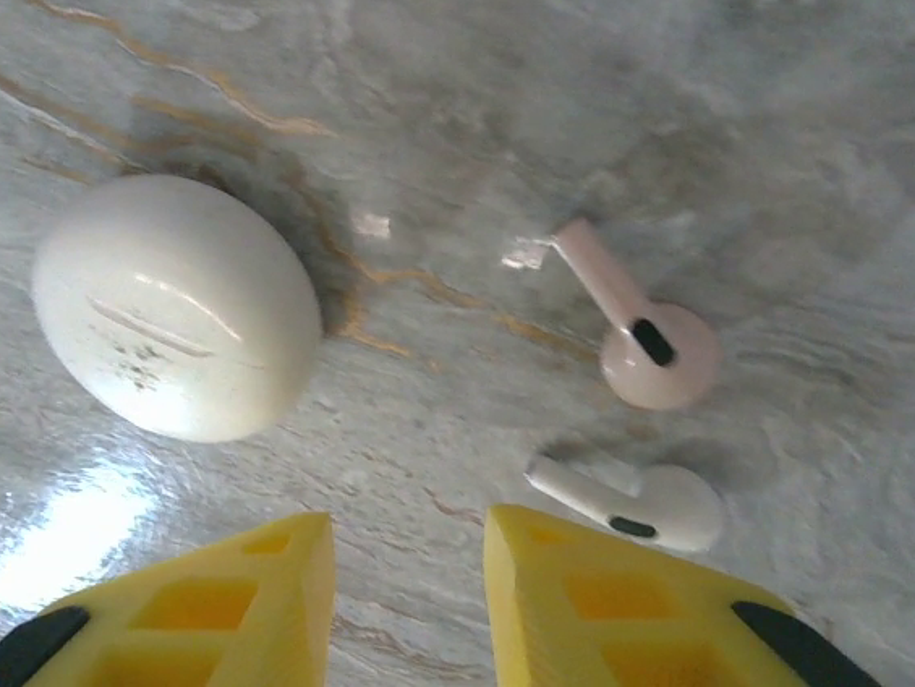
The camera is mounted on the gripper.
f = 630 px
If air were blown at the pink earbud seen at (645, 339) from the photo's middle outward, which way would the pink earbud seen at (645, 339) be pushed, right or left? Right
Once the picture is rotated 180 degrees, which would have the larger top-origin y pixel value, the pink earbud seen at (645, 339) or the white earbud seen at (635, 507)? The pink earbud
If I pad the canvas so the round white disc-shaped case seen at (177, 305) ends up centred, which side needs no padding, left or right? Right
